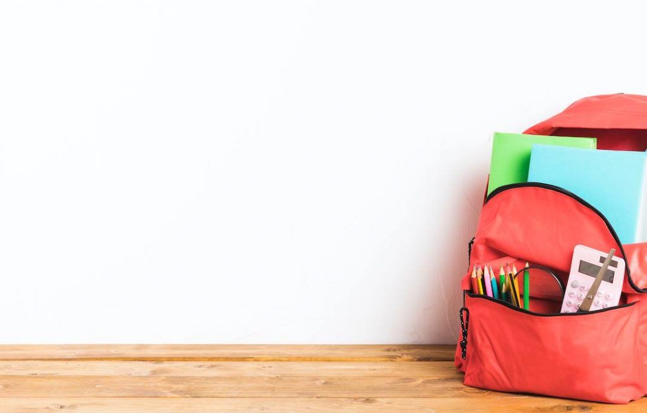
Tell me the distance between the camera and the zipper pull seen at (x=464, y=329).
a. 202 centimetres
b. 79 centimetres
c. 50 centimetres
d. 126 centimetres
d. 126 centimetres
Can you tell how far the green notebook seen at (x=519, y=155) is from the camera?
a. 126 centimetres
b. 218 centimetres
a. 126 centimetres
what is distance of the white calculator seen at (x=587, y=278) to the camera
a. 211 centimetres
b. 681 centimetres
c. 379 centimetres
d. 117 centimetres
d. 117 centimetres
Distance from camera: which is greater, the green pencil seen at (x=527, y=287) or the spot at (x=169, y=266)?
a. the green pencil seen at (x=527, y=287)
b. the spot at (x=169, y=266)
b. the spot at (x=169, y=266)
Distance between the spot at (x=435, y=9) and the spot at (x=411, y=31) please
a. 3 centimetres
b. 5 centimetres
b. 5 centimetres
Please determine how far apart the spot at (x=175, y=336) and the zipper pull seen at (x=464, y=329) are.
a. 47 centimetres
b. 99 centimetres
c. 22 centimetres
a. 47 centimetres
how far the green pencil seen at (x=527, y=287) from the white calculator seen at (x=587, y=278)
a. 15 centimetres
b. 8 centimetres
b. 8 centimetres
